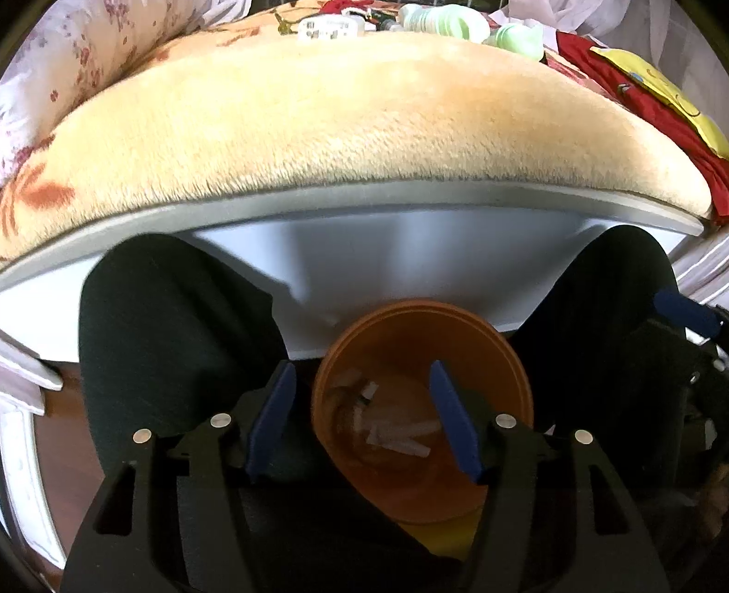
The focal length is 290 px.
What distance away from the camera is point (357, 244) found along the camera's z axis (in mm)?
224

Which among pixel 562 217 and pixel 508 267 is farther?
pixel 508 267

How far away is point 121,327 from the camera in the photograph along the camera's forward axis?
0.333ft

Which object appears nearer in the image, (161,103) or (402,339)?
(161,103)

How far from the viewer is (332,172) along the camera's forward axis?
0.122 metres

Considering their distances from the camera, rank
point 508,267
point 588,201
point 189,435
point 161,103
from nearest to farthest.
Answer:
point 189,435 < point 161,103 < point 588,201 < point 508,267

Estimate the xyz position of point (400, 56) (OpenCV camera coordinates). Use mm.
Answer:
(18, -119, 103)

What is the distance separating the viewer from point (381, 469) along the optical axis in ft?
1.359

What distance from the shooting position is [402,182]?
142mm

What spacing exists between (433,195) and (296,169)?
8.1cm

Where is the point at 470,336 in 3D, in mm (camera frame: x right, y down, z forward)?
(128, 49, 325)

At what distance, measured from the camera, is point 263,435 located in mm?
77

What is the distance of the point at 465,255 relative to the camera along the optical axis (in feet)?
0.836

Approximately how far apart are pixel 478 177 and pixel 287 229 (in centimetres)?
13.3

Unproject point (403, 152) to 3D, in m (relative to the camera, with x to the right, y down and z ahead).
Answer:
(0.018, -0.067, 0.120)

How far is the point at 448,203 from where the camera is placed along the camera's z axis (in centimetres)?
16.5

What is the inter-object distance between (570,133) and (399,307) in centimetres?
23.8

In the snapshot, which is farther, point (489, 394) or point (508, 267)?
point (489, 394)

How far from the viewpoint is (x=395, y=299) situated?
320 mm

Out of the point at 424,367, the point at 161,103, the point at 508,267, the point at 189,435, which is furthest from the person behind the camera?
the point at 424,367

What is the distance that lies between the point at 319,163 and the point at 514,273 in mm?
266

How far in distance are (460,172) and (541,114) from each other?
2.56 inches

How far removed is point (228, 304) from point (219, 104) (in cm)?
10.7
